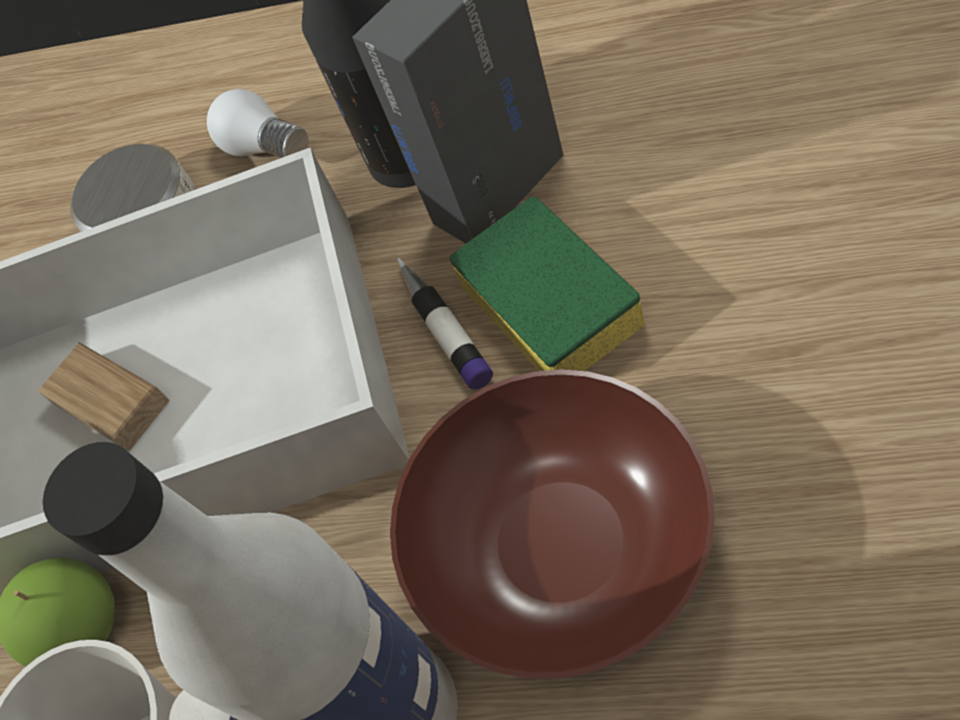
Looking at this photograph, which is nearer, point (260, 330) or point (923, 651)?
point (923, 651)

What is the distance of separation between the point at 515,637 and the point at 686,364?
0.625ft

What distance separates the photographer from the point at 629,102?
74.4cm

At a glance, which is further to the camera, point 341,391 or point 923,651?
point 341,391

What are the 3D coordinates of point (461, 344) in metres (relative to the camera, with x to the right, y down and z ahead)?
(-0.011, -0.009, 0.654)

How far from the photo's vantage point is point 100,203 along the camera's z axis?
76.1 cm

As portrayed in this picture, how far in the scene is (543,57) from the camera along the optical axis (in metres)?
0.784

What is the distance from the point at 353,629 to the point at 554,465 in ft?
0.723

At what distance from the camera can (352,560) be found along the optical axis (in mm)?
618

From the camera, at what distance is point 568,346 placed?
0.618m

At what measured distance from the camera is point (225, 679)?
386mm

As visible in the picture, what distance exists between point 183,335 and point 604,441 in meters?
0.303

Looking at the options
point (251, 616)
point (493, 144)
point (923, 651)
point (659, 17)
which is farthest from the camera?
point (659, 17)

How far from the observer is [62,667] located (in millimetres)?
538

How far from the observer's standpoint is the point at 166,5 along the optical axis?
77.64 inches

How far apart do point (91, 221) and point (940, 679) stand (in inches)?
23.77

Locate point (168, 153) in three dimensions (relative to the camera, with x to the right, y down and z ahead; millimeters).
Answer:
(-225, -149, 774)
